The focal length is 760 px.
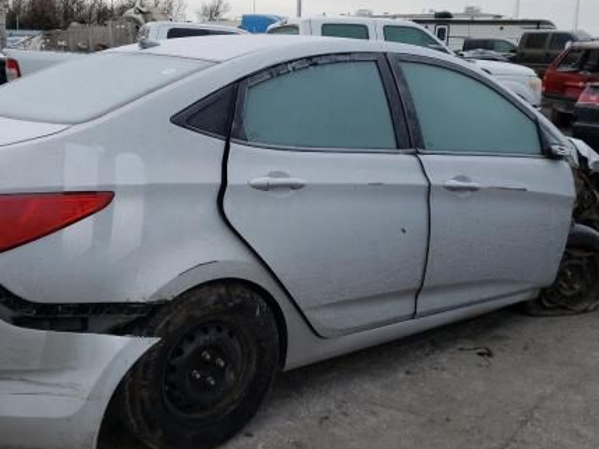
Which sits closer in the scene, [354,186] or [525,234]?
[354,186]

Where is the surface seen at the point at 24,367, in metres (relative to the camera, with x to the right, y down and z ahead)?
(-0.89, 0.46, 2.38)

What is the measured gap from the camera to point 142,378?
260cm

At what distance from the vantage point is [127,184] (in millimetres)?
2539

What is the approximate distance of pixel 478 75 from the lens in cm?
395

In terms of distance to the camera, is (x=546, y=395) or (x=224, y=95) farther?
(x=546, y=395)

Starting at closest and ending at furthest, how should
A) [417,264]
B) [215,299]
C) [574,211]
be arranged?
[215,299] < [417,264] < [574,211]

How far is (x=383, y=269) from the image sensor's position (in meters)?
3.36

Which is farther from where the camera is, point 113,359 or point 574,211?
point 574,211

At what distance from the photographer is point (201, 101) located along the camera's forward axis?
2.84m

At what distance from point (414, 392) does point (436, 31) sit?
2966cm

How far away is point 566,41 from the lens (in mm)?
23421

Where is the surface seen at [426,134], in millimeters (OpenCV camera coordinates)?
(595, -421, 3612)

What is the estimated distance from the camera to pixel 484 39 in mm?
29819

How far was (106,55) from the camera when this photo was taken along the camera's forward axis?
3.58 metres

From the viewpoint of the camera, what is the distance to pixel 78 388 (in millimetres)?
2429

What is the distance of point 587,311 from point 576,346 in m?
0.61

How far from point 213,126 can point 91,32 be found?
88.1 ft

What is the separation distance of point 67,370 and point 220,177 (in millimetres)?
879

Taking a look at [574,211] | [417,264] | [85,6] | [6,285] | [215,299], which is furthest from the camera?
[85,6]

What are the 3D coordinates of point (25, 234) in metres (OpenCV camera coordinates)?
(-0.86, 0.03, 2.33)

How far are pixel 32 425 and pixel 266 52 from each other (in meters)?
1.71

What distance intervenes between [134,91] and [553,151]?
2410 millimetres
